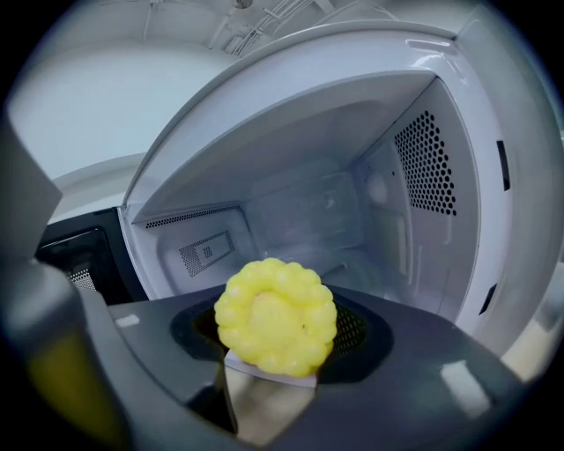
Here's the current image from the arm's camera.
Which object, the point at (257, 284) or the point at (274, 232), has more distance to the camera? Answer: point at (274, 232)
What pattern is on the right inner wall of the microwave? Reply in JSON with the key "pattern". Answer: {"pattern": "a patch of small dark round holes"}
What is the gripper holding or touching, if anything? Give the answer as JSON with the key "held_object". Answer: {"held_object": "a yellow, bumpy-edged round object that looks like the end of a corn cob"}
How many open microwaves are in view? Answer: There is one open microwave in view.
Give me the depth of the corn at (275, 316). In centimetres, please. Just the number. Answer: 6.0
